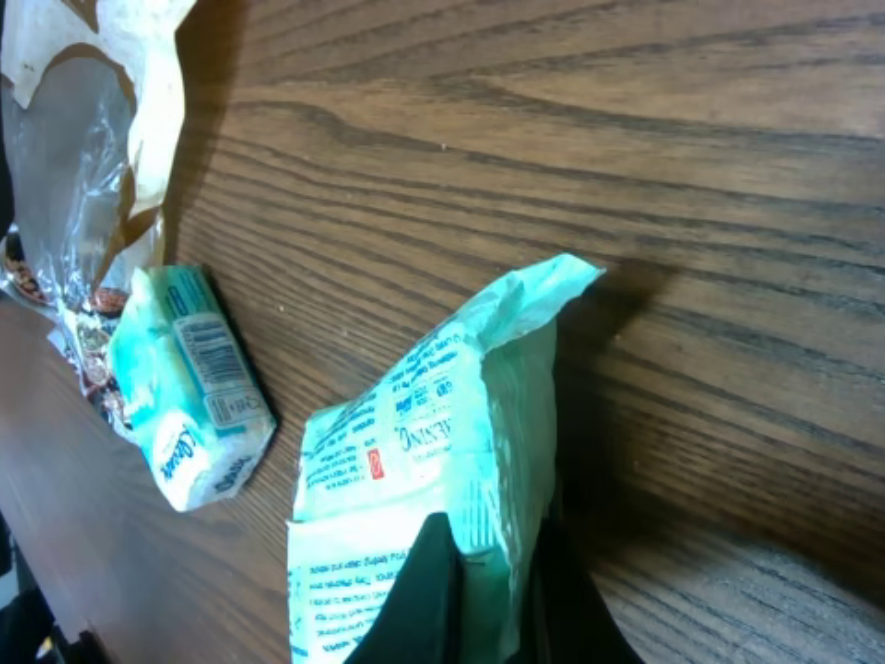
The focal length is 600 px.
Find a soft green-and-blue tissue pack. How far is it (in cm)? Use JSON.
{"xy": [196, 408], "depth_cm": 18.7}
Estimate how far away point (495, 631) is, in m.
0.077
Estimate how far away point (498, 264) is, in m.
0.128
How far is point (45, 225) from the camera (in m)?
0.243
